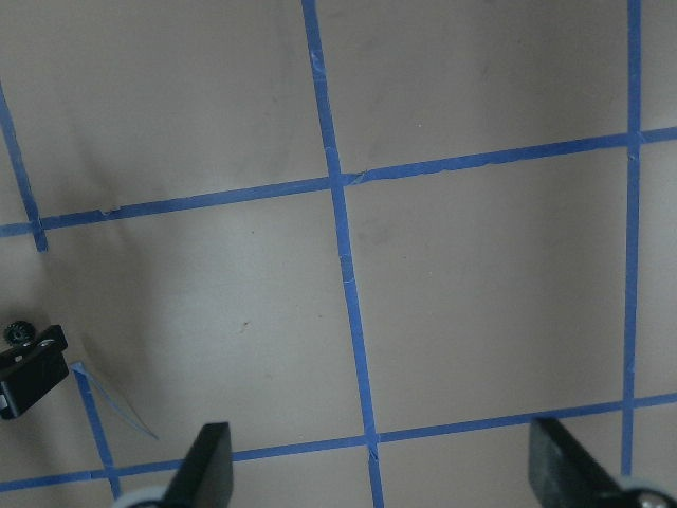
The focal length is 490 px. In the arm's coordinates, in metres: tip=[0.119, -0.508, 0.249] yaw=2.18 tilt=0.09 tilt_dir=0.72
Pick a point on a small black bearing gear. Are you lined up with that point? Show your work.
Small black bearing gear: at (19, 332)
Going straight down, the gripper lands at: (352, 262)
Error right in the image ~ -0.284 m
Error up in the image ~ -0.052 m
Image right, in the arm's axes = (cos(yaw), sin(yaw)) = (cos(2.18), sin(2.18)) = (-0.572, 0.820)
Image up, in the arm's axes = (-sin(yaw), cos(yaw)) = (-0.820, -0.572)
Move = error right * image right + error up * image up = -0.284 * (-0.572, 0.820) + (-0.052) * (-0.820, -0.572) = (0.205, -0.203) m
Goal = tip + move = (0.119, -0.508) + (0.205, -0.203) = (0.324, -0.711) m
Distance to move = sqrt(0.205**2 + (-0.203)**2) = 0.289 m
Lined up (within 0.02 m)? 0.289 >= 0.02, so no
